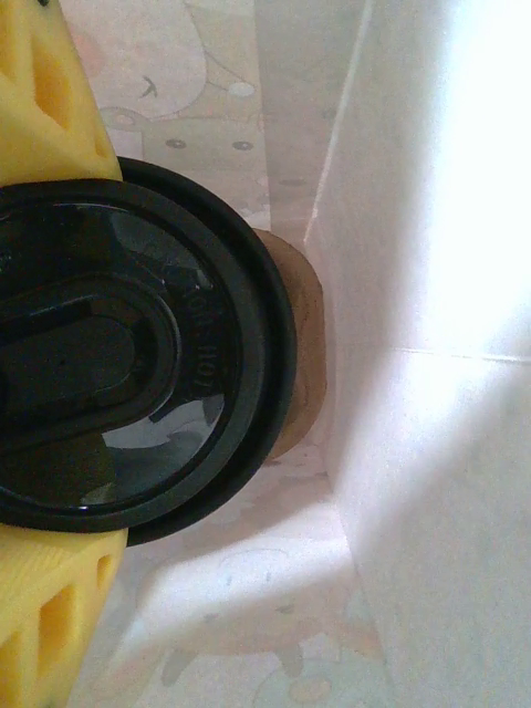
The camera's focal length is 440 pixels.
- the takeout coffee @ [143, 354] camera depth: 3.1 inches
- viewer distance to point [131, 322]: 3.1 inches
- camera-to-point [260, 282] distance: 3.5 inches
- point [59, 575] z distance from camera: 2.7 inches
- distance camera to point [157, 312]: 3.1 inches
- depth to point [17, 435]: 3.1 inches
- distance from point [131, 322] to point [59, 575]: 1.7 inches
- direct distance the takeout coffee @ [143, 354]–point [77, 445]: 0.9 inches
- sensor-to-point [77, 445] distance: 3.2 inches
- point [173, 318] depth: 3.1 inches
